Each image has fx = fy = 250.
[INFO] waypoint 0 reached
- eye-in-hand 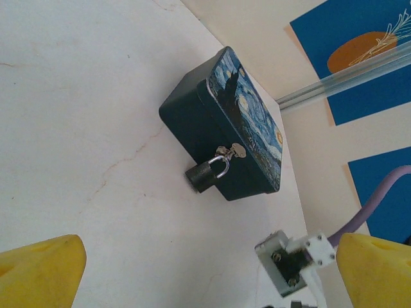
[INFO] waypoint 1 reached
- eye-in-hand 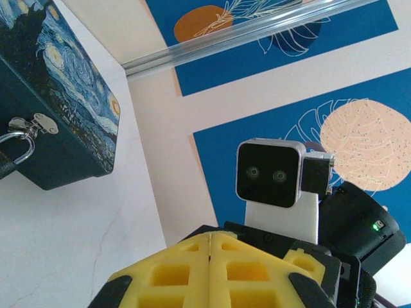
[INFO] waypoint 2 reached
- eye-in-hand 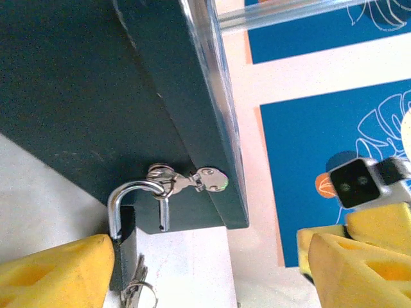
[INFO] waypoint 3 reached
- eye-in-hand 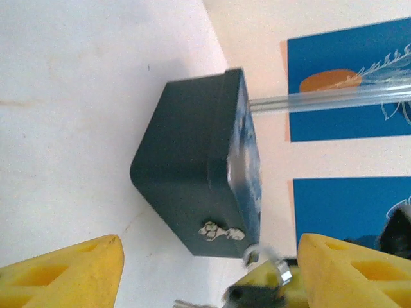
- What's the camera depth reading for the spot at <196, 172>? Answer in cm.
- 16.9 cm from the camera.
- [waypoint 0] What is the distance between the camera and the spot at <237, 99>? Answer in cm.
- Looks like 30.8 cm.
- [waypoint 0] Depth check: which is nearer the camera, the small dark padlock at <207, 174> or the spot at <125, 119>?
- The spot at <125, 119>, it seems.
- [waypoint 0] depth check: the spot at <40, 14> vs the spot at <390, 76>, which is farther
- That would be the spot at <390, 76>.
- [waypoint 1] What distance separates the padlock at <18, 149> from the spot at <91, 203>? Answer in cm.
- That's roughly 15.6 cm.
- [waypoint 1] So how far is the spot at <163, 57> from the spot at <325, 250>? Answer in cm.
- My estimate is 69.2 cm.
